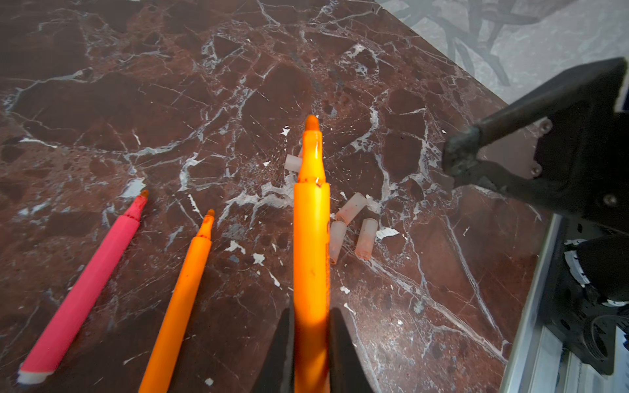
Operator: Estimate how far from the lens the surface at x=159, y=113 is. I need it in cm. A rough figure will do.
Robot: around 23 cm
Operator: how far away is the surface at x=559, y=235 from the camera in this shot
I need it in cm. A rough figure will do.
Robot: around 28 cm
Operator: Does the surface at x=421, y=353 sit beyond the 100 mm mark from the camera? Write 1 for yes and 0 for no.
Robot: 1
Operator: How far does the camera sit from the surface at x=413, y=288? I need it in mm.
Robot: around 214 mm
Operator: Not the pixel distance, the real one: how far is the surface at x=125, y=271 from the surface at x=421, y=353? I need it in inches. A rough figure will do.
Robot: around 10 in
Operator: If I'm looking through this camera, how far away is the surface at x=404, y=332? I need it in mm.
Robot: around 194 mm
